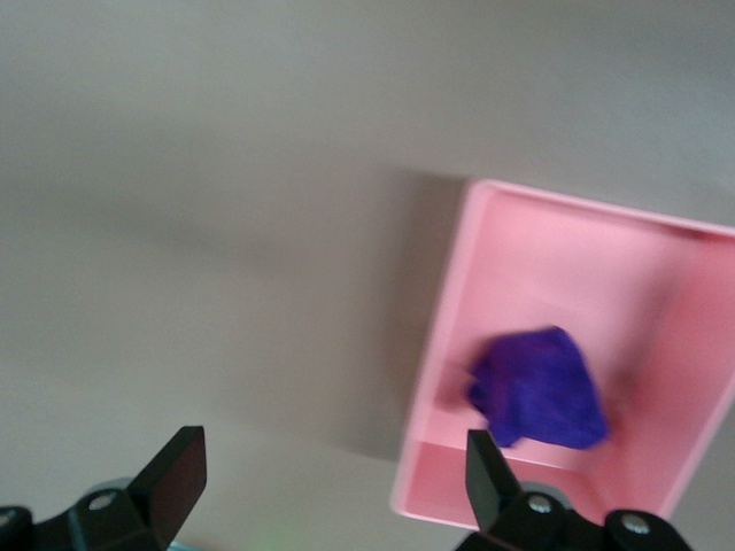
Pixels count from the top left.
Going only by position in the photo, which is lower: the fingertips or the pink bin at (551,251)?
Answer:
The fingertips
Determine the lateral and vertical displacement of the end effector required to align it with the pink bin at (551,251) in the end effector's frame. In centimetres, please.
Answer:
Right 18.8 cm / up 5.3 cm
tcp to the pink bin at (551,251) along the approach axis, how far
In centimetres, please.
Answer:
27.0 cm
